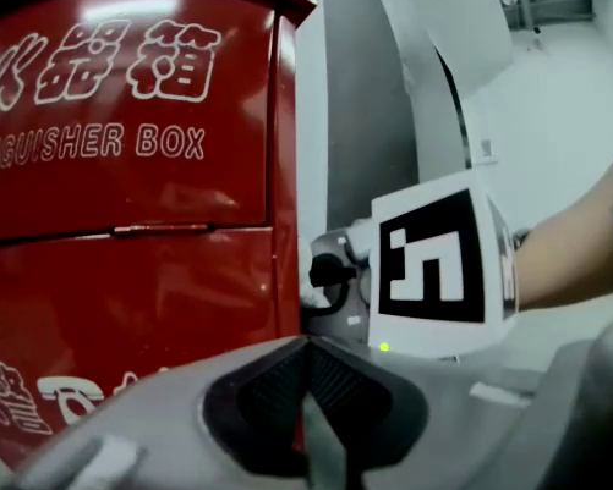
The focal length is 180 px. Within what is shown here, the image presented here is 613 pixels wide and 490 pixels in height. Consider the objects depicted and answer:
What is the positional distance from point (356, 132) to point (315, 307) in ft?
1.098

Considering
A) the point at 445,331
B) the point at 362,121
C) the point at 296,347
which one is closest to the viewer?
the point at 445,331

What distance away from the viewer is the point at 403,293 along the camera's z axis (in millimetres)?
72

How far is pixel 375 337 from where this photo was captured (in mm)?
80

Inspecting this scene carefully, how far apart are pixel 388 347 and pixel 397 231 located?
53 millimetres

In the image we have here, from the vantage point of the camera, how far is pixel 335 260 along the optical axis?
15.8cm

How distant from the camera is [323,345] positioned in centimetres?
9.6

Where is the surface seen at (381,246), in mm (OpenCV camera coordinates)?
(38, 1, 90)

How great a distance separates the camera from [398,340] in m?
0.068

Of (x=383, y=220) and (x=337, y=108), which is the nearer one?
(x=383, y=220)

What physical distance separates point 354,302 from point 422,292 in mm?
70

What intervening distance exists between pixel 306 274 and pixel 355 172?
0.849 ft

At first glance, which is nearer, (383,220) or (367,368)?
(367,368)

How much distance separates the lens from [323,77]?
0.366 metres

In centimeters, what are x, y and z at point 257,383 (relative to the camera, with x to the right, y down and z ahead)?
(-1.9, 5.6, 6.3)

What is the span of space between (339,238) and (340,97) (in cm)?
37.5

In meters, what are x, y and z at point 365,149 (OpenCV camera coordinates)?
(0.113, -0.182, 0.324)

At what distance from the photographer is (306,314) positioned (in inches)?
6.33

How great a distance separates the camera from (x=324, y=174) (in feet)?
1.245

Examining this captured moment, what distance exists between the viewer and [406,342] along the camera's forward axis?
64 mm

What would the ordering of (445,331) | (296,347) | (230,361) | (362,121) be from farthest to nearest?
(362,121), (296,347), (230,361), (445,331)

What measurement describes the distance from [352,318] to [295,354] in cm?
5.5

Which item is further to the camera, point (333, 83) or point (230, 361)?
point (333, 83)
